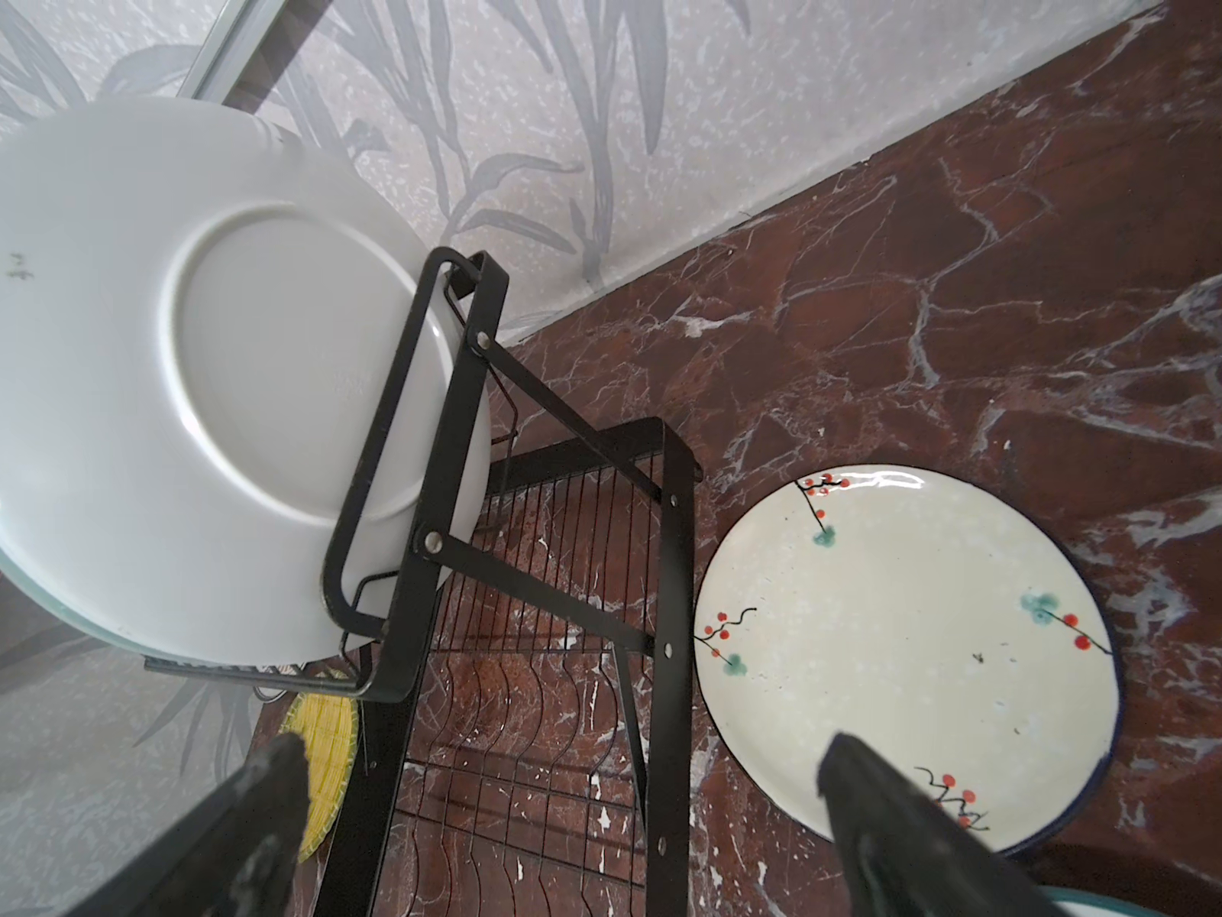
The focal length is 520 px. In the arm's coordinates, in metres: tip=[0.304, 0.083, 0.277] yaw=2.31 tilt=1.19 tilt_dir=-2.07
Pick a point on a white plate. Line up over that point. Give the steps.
White plate: pixel (121, 357)
Where the gripper would land: (890, 815)
Gap right in the image: about -0.096 m
Gap up in the image: about 0.093 m
Image right, in the arm's axes = (cos(yaw), sin(yaw)) = (cos(2.31), sin(2.31)) = (-0.674, 0.739)
Image up, in the arm's axes = (-sin(yaw), cos(yaw)) = (-0.739, -0.674)
Move = gap right * image right + gap up * image up = -0.096 * (-0.674, 0.739) + 0.093 * (-0.739, -0.674) = (-0.004, -0.134) m
New position = tip + move = (0.304, 0.083) + (-0.004, -0.134) = (0.300, -0.051) m
Length of the move = sqrt((-0.004)^2 + (-0.134)^2) = 0.134 m
Lined up before moving (within 0.02 m)? 0.134 >= 0.02, so no
